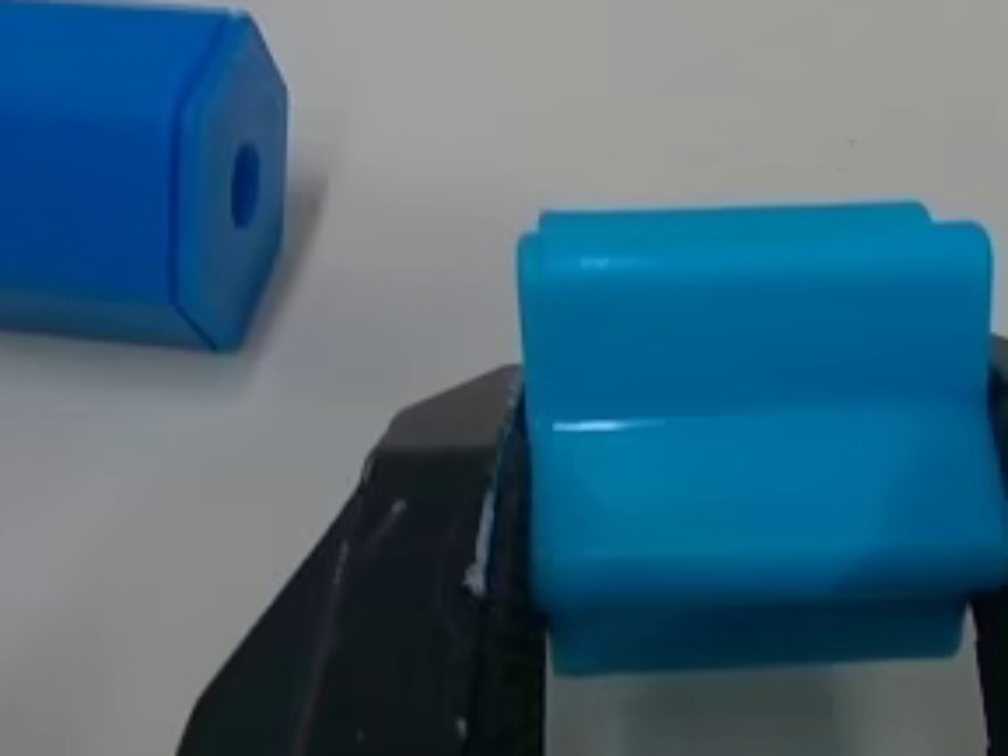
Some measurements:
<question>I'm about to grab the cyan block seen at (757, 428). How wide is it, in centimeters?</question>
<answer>2.9 centimeters</answer>
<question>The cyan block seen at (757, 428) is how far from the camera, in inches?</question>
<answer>3.3 inches</answer>
